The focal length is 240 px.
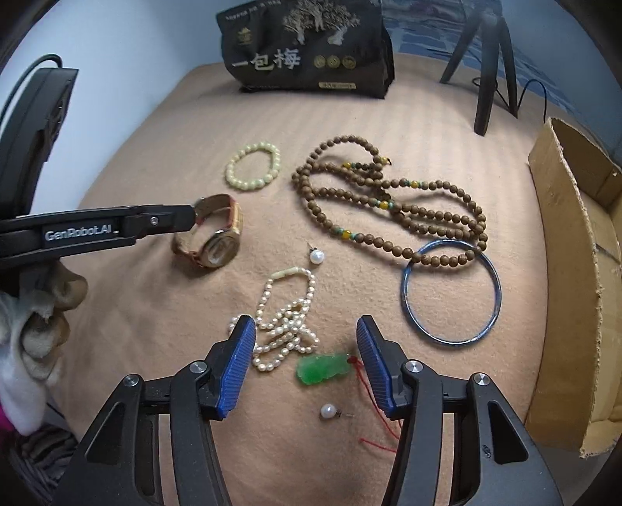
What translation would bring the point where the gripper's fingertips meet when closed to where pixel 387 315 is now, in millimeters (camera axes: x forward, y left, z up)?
(1, -46, 4)

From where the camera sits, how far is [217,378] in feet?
0.222

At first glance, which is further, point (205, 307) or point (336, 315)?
point (205, 307)

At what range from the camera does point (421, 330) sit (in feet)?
0.392

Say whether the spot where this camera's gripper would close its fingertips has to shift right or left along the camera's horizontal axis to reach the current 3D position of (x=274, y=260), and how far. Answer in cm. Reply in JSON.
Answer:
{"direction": "left", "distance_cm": 2.2}

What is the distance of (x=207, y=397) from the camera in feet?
0.199

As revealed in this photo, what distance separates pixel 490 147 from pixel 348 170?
15.8 cm

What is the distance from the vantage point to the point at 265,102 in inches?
10.40

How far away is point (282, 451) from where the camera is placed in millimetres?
107

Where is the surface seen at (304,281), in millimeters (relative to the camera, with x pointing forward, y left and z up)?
(150, 1, -14)

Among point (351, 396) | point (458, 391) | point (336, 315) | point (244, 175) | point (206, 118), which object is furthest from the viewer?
point (206, 118)

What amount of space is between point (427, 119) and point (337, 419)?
0.900 feet

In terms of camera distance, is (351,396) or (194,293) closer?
(351,396)

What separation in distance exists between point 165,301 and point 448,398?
194 mm

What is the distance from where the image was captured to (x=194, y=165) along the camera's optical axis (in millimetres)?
233

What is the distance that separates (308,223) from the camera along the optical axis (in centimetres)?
16.8

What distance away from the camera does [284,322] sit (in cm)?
14.1

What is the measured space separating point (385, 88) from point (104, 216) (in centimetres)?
29.4

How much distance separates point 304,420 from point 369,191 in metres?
0.160

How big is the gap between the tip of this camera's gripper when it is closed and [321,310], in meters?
0.014

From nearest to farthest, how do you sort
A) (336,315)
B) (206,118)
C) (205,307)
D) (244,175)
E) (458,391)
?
(458,391), (336,315), (205,307), (244,175), (206,118)

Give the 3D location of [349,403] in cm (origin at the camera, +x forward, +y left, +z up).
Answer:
(11.3, -2.4, -8.0)

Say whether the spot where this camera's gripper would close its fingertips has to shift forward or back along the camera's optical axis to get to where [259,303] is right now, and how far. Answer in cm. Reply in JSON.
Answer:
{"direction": "forward", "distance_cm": 2.0}

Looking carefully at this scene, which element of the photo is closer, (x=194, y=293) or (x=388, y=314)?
(x=388, y=314)

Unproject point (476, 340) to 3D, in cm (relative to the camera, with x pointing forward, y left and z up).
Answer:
(11.0, -10.2, -4.9)

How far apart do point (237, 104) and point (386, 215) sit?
0.274 meters

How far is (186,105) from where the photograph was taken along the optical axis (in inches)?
13.15
